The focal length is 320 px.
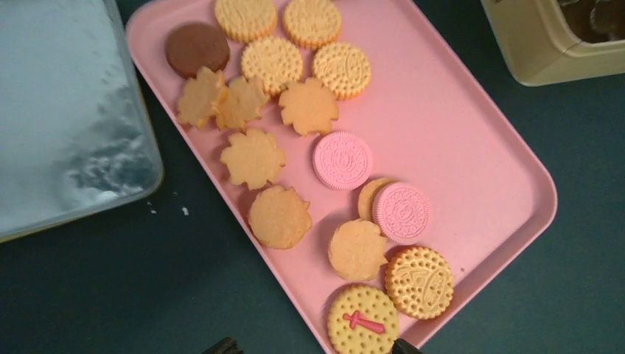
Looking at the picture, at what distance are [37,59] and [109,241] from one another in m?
0.137

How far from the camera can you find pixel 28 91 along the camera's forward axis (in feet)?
0.702

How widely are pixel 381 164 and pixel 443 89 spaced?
0.293 feet

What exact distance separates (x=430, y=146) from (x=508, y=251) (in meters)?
0.097

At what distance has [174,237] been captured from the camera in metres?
0.211

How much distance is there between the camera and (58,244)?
0.656 ft

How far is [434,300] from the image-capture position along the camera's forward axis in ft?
0.700

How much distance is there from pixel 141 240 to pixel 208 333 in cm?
7.4

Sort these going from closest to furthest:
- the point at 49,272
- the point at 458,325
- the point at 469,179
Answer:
the point at 49,272, the point at 458,325, the point at 469,179

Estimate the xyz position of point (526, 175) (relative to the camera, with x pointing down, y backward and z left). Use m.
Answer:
(-0.003, -0.259, -0.173)

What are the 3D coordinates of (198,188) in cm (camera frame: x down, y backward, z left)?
(0.6, -22.1, 8.1)

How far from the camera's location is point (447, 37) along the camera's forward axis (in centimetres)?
28.4

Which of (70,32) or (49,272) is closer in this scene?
(49,272)

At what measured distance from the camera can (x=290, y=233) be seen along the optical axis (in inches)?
8.13

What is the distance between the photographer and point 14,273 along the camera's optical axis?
193mm

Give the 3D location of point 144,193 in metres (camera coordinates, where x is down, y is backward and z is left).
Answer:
(0.009, -0.209, 0.112)

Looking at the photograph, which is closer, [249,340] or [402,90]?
[249,340]

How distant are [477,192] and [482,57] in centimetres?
12.6

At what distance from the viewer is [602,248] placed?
25.8cm

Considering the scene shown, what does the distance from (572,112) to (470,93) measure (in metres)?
0.105

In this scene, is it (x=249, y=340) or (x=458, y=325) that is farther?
(x=458, y=325)

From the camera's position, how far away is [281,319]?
20.9 cm

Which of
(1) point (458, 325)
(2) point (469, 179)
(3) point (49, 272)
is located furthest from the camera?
(2) point (469, 179)
